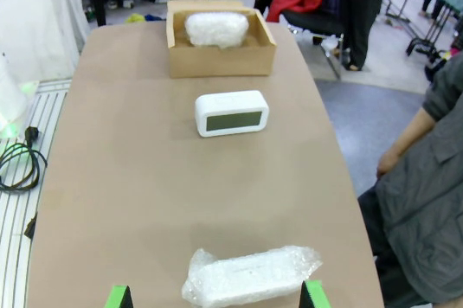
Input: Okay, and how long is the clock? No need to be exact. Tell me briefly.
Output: 138 mm or so.
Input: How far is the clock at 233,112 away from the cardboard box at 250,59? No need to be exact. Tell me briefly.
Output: approx 196 mm
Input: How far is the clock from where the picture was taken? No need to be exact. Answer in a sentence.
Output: Its depth is about 566 mm.
